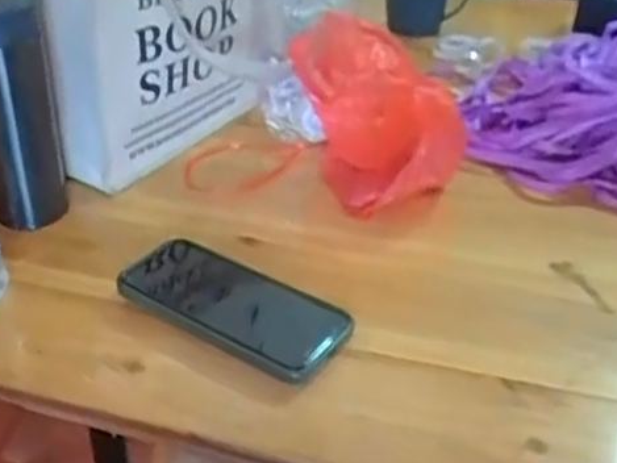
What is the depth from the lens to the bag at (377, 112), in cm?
70.9
